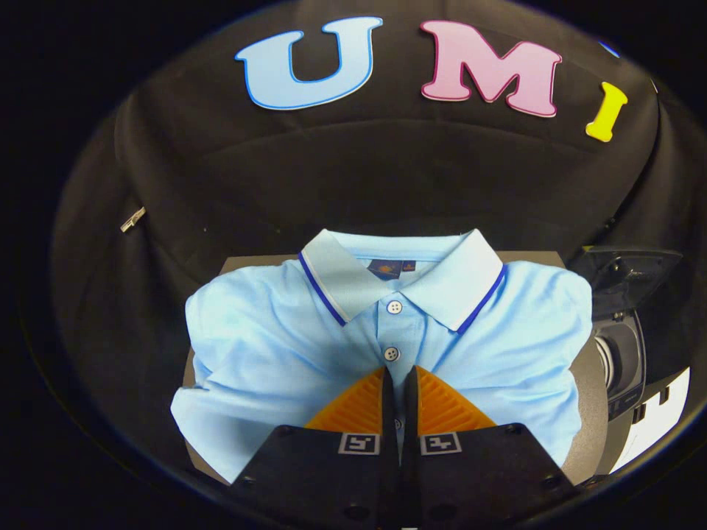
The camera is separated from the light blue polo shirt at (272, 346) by 0.158 meters.
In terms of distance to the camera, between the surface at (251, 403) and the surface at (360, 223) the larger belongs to the surface at (360, 223).
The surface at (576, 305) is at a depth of 0.119 meters.
